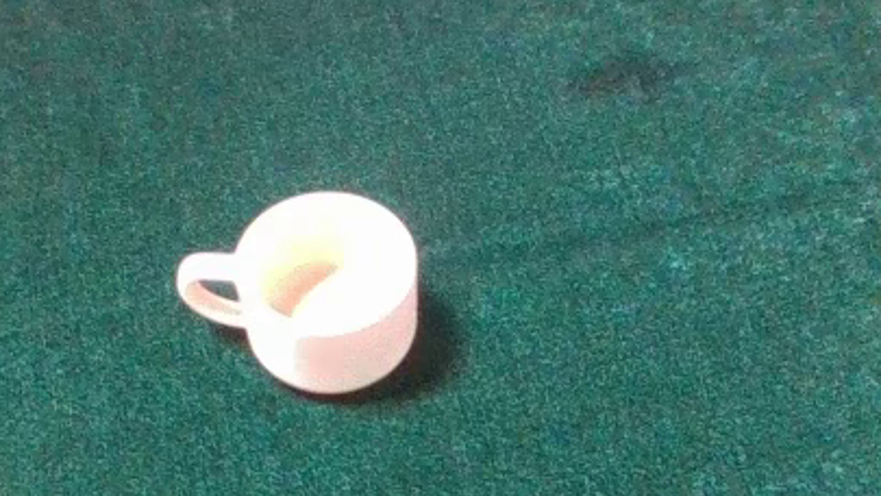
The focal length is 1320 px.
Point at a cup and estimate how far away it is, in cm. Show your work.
Pixel: (327, 294)
Edge pixels: (249, 226), (408, 355)
Size in the image = √((408 - 249)² + (355 - 226)²) = 205 px
Real size ≈ 6.5 cm
Distance from the camera = focal length · real size / size in the image = 1320 · 6.5 / 205 = 41.9 cm
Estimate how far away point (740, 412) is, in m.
0.42
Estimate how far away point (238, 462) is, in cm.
41.5
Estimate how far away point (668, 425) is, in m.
0.42
